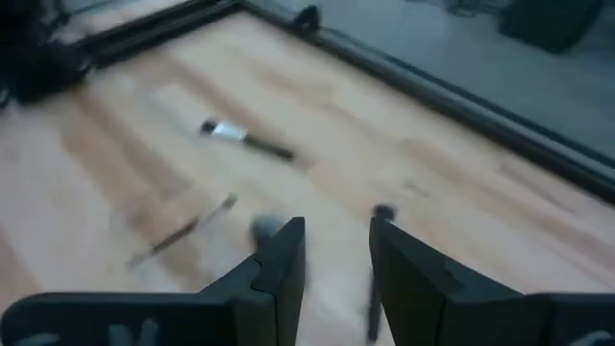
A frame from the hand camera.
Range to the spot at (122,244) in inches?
The distance from the camera to the spot at (122,244) is 12.0 inches.
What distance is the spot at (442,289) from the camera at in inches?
The distance between the lens and the spot at (442,289) is 2.4 inches.
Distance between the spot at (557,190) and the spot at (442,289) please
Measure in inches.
The distance separating the spot at (557,190) and the spot at (442,289) is roughly 16.1 inches.
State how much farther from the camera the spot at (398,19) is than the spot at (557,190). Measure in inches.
The spot at (398,19) is farther from the camera than the spot at (557,190) by 82.0 inches.
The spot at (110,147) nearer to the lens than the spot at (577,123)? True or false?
True.
